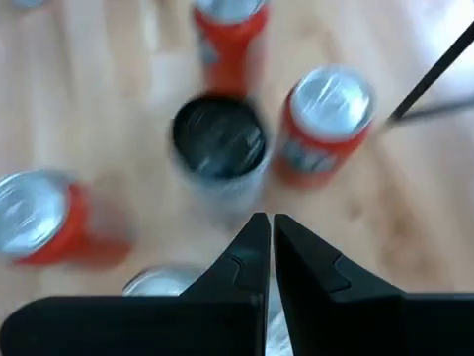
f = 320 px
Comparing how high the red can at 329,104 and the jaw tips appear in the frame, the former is higher.
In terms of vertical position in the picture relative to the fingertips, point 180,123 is further up.
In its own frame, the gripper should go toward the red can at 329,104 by 4.5 centimeters to the right and 2.4 centimeters up.
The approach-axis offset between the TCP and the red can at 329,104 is 12.6 centimeters.
